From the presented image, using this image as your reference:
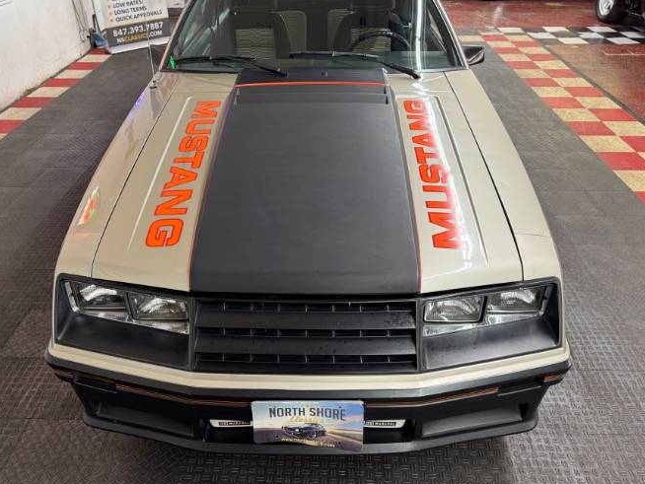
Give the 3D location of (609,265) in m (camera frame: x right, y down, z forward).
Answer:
(1.58, 0.13, 3.00)

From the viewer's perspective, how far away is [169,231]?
1652 mm

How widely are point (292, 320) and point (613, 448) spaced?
139cm

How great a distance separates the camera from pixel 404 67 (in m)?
2.48

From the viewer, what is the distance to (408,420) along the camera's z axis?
1.61 meters

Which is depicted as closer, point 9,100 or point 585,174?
point 585,174

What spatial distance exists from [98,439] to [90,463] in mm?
104

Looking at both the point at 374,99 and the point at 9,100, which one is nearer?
the point at 374,99

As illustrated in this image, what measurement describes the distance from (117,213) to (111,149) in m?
0.53

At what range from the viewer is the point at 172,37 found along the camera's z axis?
269 cm

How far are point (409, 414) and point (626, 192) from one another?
116 inches

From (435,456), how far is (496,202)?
0.96 m

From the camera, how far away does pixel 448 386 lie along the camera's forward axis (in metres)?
1.51

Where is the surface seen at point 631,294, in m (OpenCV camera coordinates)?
(1.58, 0.27, 2.79)

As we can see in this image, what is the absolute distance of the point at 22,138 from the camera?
14.8 feet

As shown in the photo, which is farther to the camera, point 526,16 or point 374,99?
point 526,16

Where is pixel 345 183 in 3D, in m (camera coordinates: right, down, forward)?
(0.08, -0.20, 1.80)

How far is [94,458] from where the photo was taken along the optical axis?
6.51 feet

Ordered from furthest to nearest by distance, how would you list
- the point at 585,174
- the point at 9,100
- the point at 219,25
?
1. the point at 9,100
2. the point at 585,174
3. the point at 219,25

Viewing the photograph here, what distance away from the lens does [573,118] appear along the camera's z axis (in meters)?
4.80

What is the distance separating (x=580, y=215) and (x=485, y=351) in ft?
7.41

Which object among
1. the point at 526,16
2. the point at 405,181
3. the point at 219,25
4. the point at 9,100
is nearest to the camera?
the point at 405,181

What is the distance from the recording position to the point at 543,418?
2.15 metres
